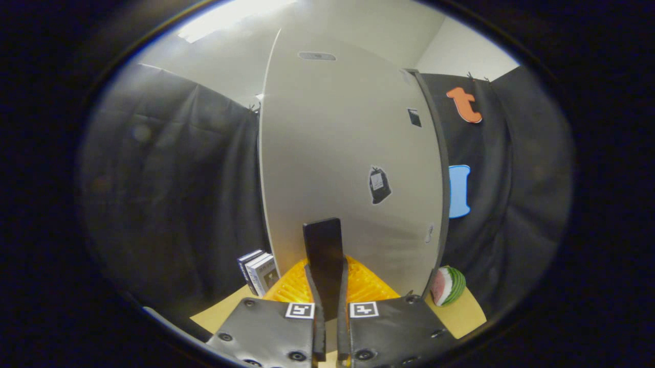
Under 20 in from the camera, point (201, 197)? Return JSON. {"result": false}
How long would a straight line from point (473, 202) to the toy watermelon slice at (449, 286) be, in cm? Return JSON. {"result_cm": 49.7}
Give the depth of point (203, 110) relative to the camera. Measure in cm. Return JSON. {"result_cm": 59.3}
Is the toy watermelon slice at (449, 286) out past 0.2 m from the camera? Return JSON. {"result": true}
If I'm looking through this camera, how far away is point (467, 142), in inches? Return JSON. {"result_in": 23.9}
